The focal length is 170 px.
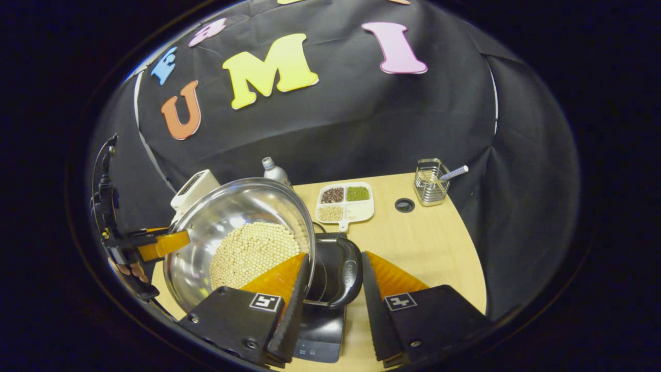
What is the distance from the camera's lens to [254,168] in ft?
2.248

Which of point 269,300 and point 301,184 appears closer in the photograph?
point 269,300

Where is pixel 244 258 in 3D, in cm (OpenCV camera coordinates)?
(-13.1, 11.7, 20.5)

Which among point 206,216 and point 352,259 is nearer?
point 352,259

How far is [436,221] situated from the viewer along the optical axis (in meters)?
0.345

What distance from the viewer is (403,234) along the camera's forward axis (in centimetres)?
34.5

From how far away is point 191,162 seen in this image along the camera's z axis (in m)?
0.624

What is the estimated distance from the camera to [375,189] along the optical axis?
489mm

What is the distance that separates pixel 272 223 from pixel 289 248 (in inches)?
2.33

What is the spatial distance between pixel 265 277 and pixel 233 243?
0.573 feet

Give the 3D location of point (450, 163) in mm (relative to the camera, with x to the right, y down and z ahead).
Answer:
(512, -127, 580)

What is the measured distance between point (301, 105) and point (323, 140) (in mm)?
169

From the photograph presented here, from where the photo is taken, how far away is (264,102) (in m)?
0.504

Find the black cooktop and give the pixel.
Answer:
(320, 330)

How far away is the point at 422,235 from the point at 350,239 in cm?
17.0

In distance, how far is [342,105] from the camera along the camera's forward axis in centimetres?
49.4

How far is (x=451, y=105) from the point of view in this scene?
0.415 meters
